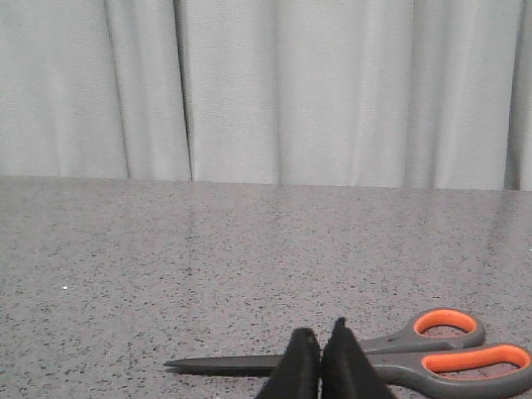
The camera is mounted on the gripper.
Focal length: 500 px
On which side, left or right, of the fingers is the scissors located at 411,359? right
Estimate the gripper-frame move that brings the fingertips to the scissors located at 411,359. 5.0 cm right / 9.4 cm down / 13.1 cm forward
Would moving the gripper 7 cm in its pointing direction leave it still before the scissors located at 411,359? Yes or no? yes
